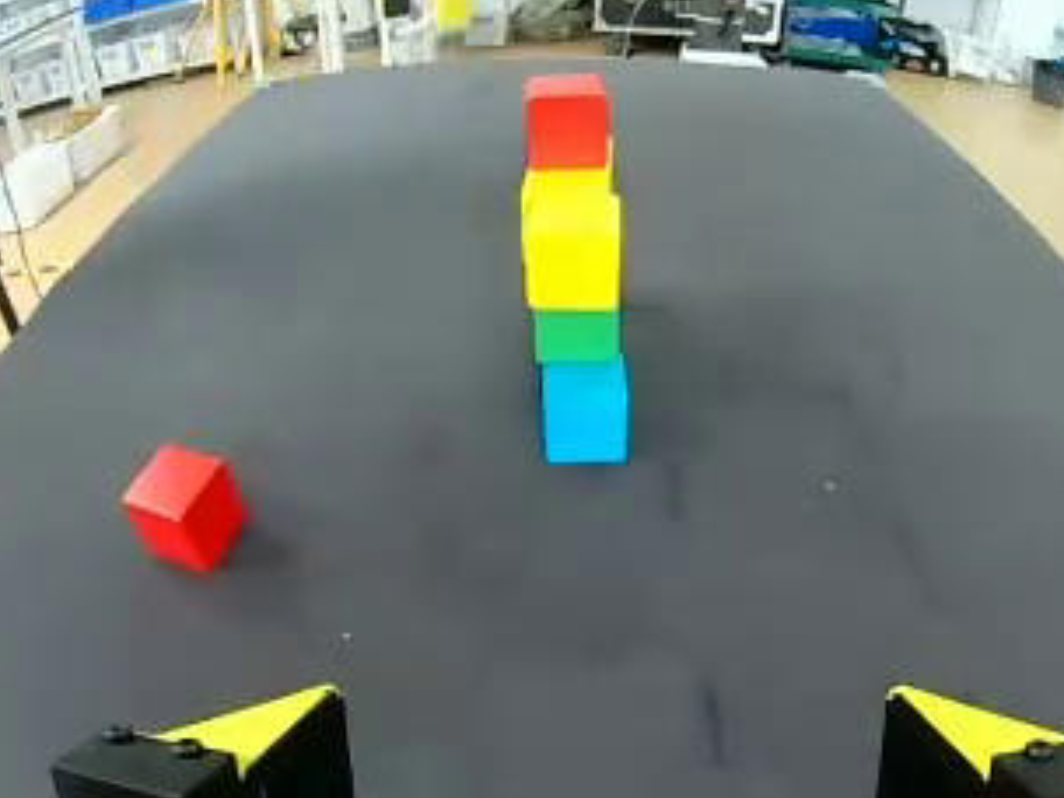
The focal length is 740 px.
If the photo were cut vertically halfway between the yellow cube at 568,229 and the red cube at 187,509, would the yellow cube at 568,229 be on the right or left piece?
right
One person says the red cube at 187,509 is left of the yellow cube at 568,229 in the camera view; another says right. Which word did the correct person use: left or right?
left
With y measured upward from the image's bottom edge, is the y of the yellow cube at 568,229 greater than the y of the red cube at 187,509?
yes
